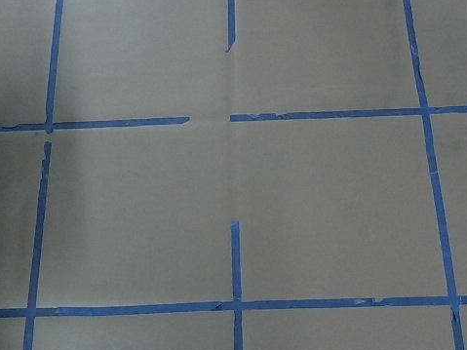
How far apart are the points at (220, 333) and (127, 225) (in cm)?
17.2
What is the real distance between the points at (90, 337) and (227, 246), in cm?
18.9
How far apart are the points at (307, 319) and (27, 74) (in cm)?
49.0
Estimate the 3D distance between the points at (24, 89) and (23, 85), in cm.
0.6
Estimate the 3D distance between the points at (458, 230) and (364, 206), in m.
0.113
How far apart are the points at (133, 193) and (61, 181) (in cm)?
9.5
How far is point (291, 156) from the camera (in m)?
0.862
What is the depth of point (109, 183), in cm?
86.1
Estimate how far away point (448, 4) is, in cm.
94.0
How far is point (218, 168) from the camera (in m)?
0.856
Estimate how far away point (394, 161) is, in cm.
84.7
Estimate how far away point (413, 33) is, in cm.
92.1
